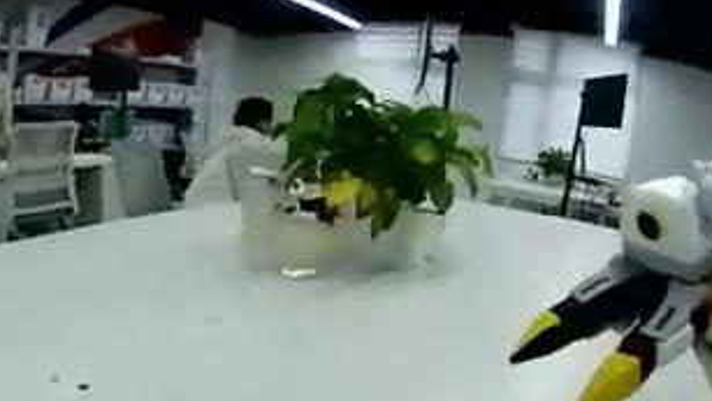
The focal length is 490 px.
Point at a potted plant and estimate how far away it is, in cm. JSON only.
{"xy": [369, 161], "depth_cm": 75.4}
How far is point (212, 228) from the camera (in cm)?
103.2
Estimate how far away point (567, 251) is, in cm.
122.3
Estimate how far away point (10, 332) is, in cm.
42.9
